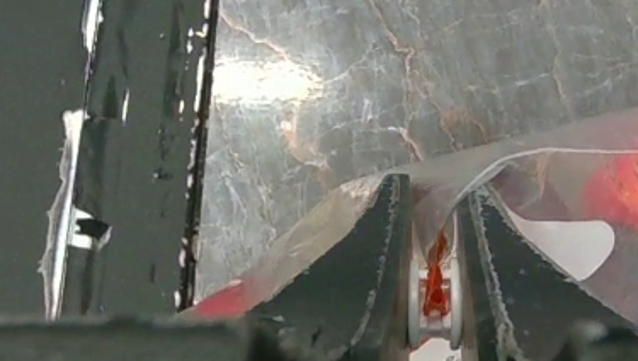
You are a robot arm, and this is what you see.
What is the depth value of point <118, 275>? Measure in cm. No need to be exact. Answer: Approximately 41 centimeters.
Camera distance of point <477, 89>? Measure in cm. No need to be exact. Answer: Roughly 43 centimeters.
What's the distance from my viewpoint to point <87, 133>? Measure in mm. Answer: Maybe 421 millimeters.
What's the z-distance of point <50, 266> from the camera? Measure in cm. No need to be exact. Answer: 41 centimeters.
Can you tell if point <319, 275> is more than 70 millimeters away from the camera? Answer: Yes.
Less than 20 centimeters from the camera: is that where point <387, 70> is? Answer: No.
